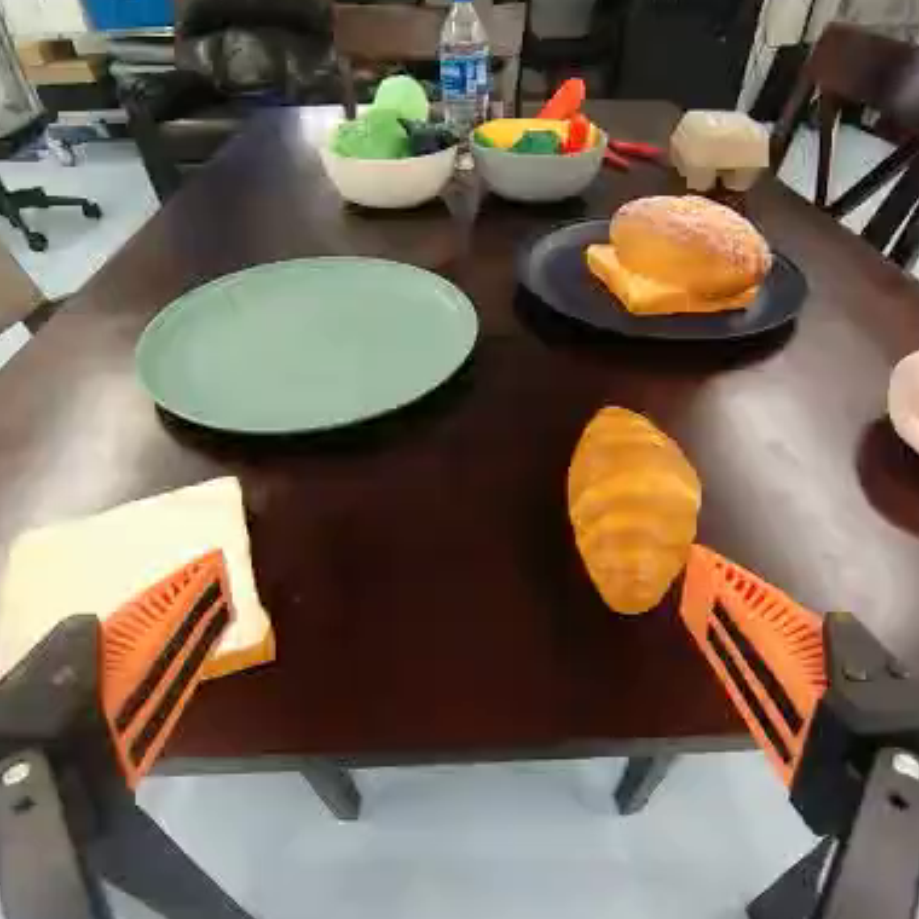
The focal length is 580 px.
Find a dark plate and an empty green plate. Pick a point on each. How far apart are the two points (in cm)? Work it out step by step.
Dark plate: at (777, 310), depth ≈ 46.8 cm
Empty green plate: at (308, 347), depth ≈ 43.3 cm
Offset across the image ≈ 37.6 cm
Depth offset = 46.8 - 43.3 = 3.5 cm
Total distance = sqrt(offset across the image^2 + depth offset^2) = sqrt(37.6^2 + 3.5^2) = 37.8 cm
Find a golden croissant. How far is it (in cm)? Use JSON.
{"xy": [634, 509], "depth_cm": 27.0}
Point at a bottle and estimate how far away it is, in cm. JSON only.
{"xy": [465, 56], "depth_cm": 65.4}
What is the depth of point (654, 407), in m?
0.39
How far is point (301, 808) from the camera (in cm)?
84.4
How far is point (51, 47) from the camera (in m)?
3.07
